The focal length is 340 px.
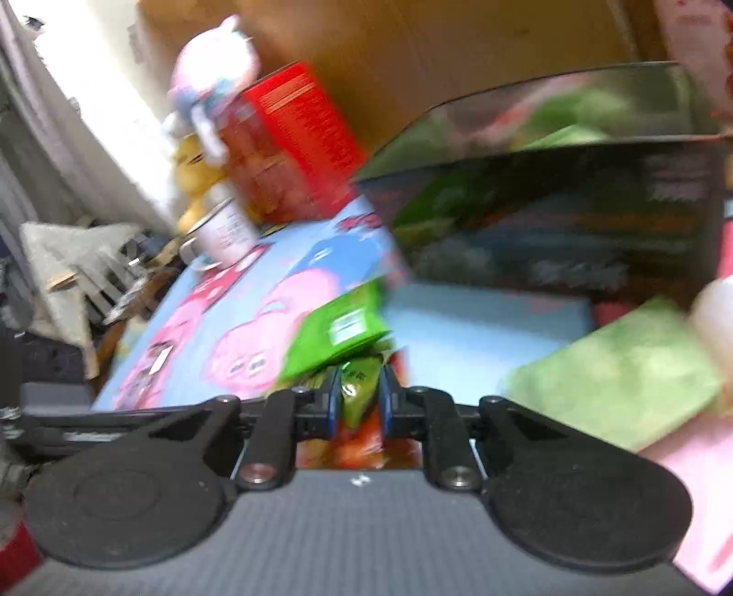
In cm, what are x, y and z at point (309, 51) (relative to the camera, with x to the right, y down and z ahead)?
(-6.7, -33.3, 37.3)

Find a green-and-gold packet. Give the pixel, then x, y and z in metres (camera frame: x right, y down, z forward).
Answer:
(359, 389), at (0.000, 0.038, 0.138)

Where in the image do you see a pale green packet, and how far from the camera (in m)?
(619, 380), 0.090 m

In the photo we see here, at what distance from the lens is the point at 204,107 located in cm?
37.3

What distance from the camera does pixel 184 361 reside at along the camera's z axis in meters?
0.358

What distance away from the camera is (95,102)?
1.814 feet

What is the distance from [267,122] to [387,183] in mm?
248

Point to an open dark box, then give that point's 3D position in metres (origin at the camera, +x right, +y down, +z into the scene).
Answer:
[549,206], at (0.083, -0.039, 0.129)

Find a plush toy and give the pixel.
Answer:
(211, 68)

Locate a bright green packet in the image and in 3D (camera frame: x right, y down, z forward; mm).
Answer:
[341,330], at (-8, 16, 159)

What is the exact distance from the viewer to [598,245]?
12.4 cm

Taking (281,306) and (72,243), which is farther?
(72,243)

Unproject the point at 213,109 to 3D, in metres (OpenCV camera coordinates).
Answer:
(-0.195, -0.253, 0.381)

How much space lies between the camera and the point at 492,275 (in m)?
0.183

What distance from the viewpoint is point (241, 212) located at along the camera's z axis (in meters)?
0.520

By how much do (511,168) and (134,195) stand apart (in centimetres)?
90.3

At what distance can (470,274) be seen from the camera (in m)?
0.196

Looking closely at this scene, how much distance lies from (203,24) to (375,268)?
518 mm

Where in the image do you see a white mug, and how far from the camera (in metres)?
(220, 229), 0.484 metres

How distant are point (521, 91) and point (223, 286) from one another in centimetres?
42.9

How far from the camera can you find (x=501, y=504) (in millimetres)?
47

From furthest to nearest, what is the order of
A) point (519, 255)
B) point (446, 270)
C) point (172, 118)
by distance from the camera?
point (172, 118) → point (446, 270) → point (519, 255)

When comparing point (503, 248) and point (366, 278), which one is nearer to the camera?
point (503, 248)
